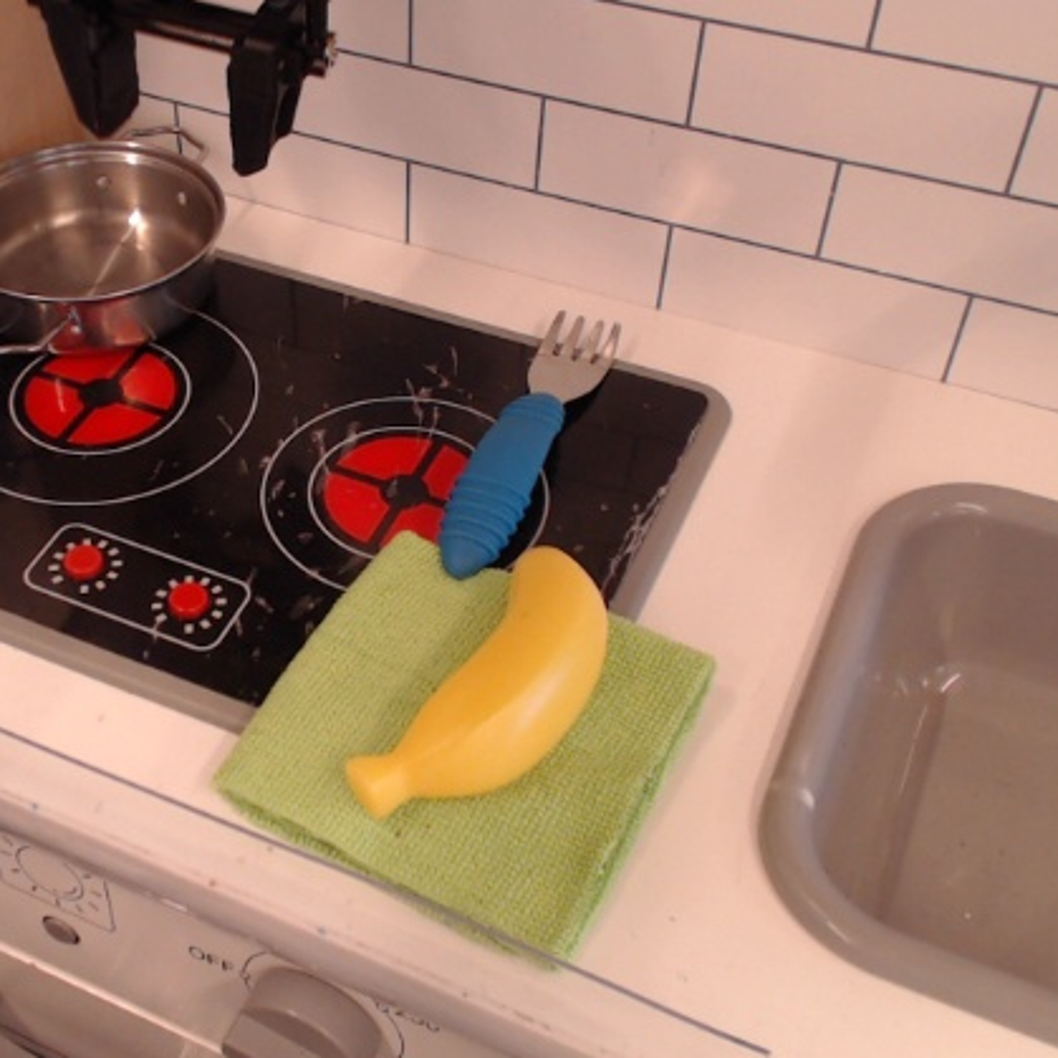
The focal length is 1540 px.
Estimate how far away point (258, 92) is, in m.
0.461
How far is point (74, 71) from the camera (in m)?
0.485
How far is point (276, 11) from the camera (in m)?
0.453
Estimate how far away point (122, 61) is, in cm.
49.9
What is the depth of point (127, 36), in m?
0.497
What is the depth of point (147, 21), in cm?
47.1
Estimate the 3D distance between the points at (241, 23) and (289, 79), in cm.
2.1
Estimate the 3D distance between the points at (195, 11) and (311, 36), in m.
0.039
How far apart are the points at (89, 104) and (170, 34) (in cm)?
4.0
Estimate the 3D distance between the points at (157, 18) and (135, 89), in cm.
4.8
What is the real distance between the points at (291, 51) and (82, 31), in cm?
6.7
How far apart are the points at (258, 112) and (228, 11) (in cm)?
3.2
